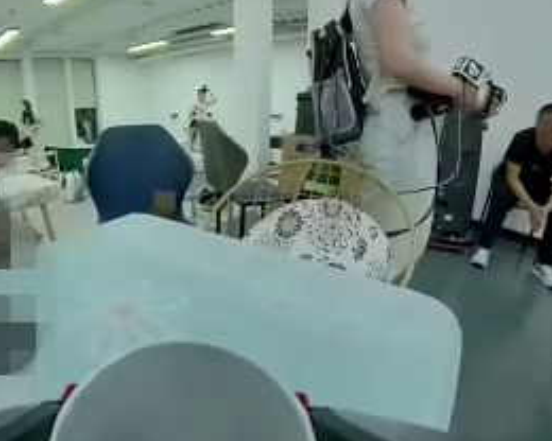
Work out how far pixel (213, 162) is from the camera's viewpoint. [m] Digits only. 1.66
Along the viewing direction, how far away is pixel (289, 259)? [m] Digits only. 0.50
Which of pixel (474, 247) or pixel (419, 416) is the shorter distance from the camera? pixel (419, 416)
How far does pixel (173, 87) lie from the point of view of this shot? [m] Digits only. 4.92
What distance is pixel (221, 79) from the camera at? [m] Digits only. 5.04
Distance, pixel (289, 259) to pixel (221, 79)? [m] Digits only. 5.19
